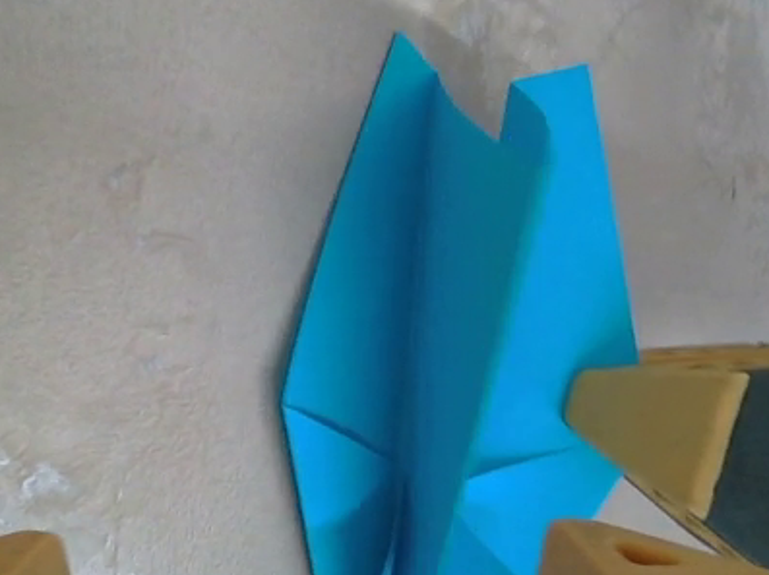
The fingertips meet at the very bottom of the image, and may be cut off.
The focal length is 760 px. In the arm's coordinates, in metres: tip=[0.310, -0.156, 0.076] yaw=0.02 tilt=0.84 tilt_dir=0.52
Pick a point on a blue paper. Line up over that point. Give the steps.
Blue paper: at (467, 285)
Spot straight below the gripper: (67, 450)
Offset right in the image ≈ 0.076 m
Offset up in the image ≈ 0.027 m
Image right, in the arm's axes = (cos(yaw), sin(yaw)) = (cos(0.02), sin(0.02)) = (1.000, 0.020)
Image up, in the arm's axes = (-sin(yaw), cos(yaw)) = (-0.020, 1.000)
Move = offset right * image right + offset up * image up = 0.076 * (1.000, 0.020) + 0.027 * (-0.020, 1.000) = (0.075, 0.029) m
Goal = tip + move = (0.310, -0.156) + (0.075, 0.029) = (0.385, -0.127) m
Length of the move = sqrt(0.075^2 + 0.029^2) = 0.080 m
Lined up already (within 0.02 m)? 0.080 >= 0.02, so no
